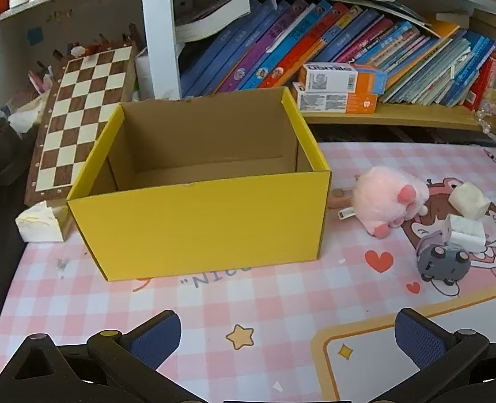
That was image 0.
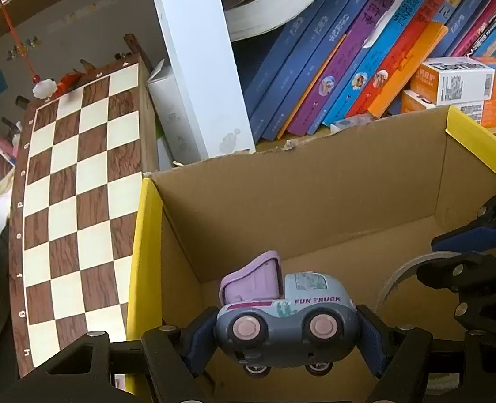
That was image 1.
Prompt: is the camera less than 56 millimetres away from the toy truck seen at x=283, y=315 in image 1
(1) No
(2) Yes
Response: (1) No

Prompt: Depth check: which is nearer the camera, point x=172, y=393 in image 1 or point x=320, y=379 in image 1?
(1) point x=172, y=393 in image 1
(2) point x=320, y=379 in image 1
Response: (1) point x=172, y=393 in image 1

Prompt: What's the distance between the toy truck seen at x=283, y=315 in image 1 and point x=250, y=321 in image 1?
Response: 12 millimetres.

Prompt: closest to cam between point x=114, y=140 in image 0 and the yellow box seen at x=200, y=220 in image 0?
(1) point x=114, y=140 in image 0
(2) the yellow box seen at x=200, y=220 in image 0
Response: (2) the yellow box seen at x=200, y=220 in image 0

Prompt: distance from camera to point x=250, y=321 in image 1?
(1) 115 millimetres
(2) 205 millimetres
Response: (1) 115 millimetres

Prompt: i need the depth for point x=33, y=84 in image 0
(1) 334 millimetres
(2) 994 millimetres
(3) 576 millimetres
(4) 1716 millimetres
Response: (3) 576 millimetres

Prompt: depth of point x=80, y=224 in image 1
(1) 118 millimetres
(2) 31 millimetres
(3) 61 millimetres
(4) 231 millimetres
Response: (4) 231 millimetres

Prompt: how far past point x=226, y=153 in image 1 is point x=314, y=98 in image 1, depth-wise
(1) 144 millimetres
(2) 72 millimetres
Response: (2) 72 millimetres

